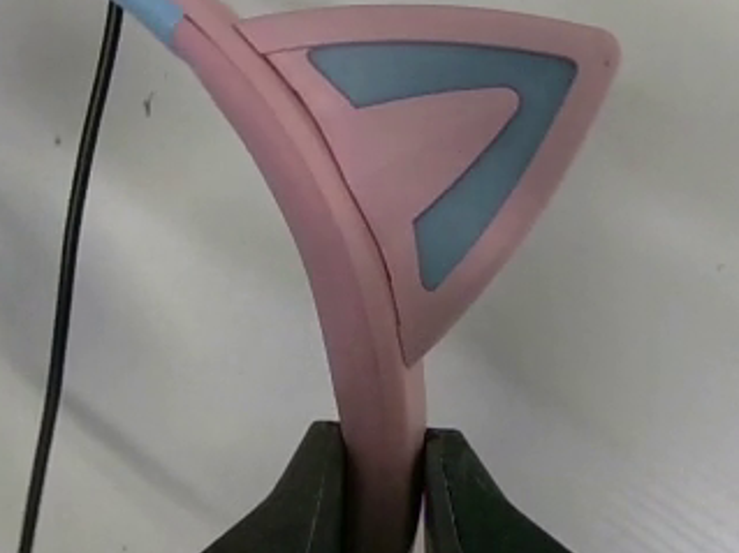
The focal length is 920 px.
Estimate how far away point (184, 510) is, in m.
0.334
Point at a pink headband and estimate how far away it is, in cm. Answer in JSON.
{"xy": [357, 179], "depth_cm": 13.0}
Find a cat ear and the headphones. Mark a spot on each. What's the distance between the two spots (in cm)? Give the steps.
Cat ear: pixel (457, 114), depth ≈ 12.6 cm
Headphones: pixel (411, 133), depth ≈ 12.8 cm
Gap across the image ≈ 0.7 cm
Depth gap = 12.8 - 12.6 = 0.2 cm
Total distance = √(gap across the image² + depth gap²) = √(0.7² + 0.2²) = 0.7 cm
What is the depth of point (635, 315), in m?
0.256
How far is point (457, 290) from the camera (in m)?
0.130
